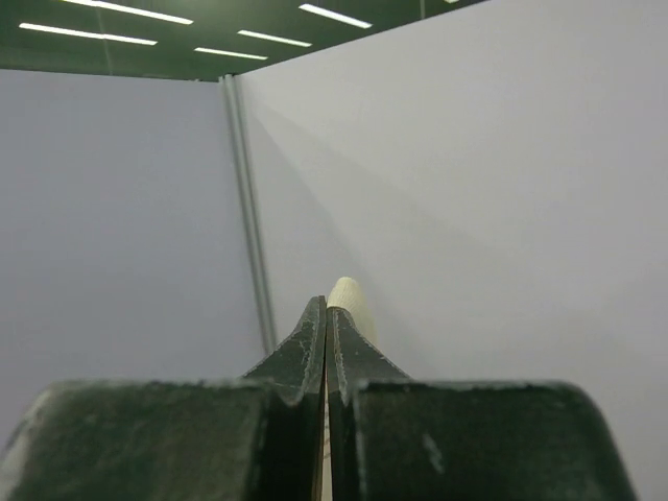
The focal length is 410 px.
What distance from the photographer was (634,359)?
0.536 m

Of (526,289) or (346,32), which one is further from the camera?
(346,32)

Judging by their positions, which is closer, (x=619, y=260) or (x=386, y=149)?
(x=619, y=260)

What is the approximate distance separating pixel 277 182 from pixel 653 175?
0.636 metres

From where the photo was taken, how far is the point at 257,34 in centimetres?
267.9

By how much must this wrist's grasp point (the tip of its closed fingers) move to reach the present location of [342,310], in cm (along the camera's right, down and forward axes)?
(0.5, -0.2, -2.2)

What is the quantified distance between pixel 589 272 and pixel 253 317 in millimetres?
676

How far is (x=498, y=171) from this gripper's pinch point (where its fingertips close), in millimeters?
524

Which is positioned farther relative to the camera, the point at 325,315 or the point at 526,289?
the point at 526,289

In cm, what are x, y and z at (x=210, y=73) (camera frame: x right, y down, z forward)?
(-83.5, -122.3, 278.5)

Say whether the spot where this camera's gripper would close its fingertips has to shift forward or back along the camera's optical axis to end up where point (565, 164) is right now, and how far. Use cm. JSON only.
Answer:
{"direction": "forward", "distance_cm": 39.0}

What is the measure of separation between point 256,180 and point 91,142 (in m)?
0.325

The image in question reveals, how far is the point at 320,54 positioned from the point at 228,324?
580 mm

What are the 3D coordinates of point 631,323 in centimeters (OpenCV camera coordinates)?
(39.3, 9.4, 52.9)

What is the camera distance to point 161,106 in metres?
0.785

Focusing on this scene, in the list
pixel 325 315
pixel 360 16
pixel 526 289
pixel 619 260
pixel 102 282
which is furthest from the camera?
pixel 360 16

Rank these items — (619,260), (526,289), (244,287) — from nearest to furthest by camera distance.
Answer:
(619,260)
(526,289)
(244,287)

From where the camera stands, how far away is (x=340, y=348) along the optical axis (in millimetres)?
97

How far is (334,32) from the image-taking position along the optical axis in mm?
2684

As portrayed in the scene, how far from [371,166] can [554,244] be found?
0.320 metres

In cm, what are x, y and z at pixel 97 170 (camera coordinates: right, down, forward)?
(-40.9, -14.1, 70.6)

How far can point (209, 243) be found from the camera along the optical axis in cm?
85.8

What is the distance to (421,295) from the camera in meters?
0.715

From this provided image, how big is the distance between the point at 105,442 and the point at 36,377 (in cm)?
78.5

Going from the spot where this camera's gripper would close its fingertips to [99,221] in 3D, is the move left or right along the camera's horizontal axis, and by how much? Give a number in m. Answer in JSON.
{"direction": "left", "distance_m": 0.404}

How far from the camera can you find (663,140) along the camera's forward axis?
47.4 centimetres

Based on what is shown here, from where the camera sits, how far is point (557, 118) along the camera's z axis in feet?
1.748
